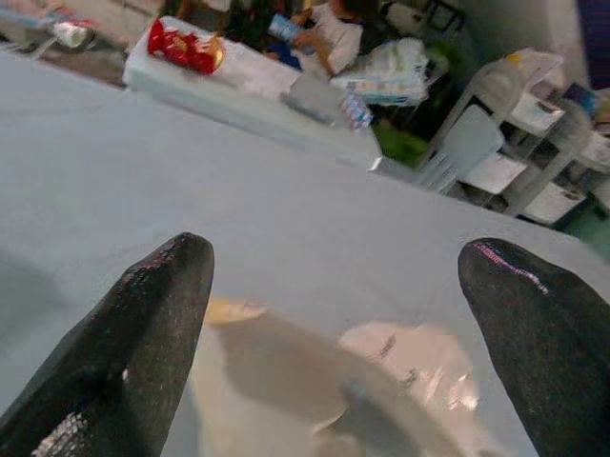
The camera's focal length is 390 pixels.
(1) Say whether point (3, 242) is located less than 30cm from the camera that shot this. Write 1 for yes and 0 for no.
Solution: 1
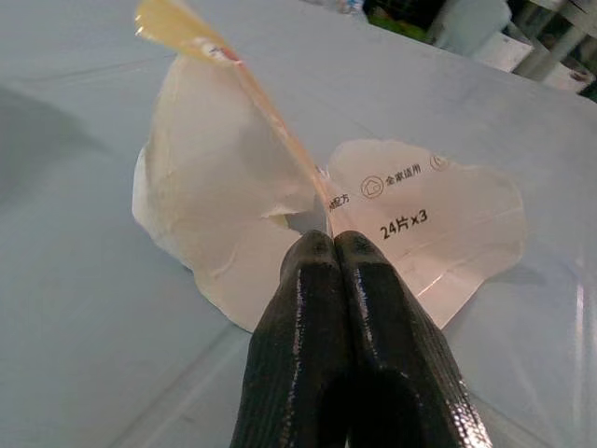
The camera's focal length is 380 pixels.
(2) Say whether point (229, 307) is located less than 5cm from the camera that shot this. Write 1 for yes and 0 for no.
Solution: 0
